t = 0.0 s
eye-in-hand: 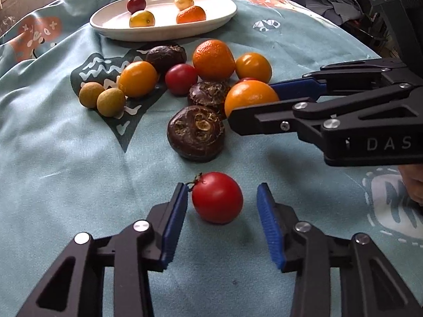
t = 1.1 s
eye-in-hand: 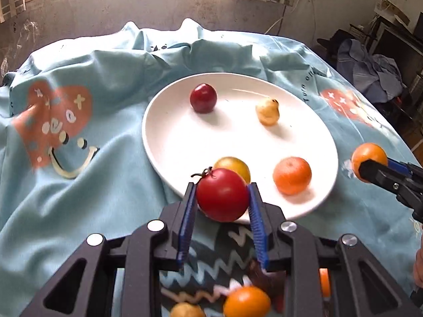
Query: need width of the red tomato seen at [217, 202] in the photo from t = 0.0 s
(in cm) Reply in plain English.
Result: I'd say 2.9 centimeters.
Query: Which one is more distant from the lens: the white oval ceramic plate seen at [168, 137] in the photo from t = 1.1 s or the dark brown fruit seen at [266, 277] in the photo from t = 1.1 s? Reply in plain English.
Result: The more distant is the white oval ceramic plate.
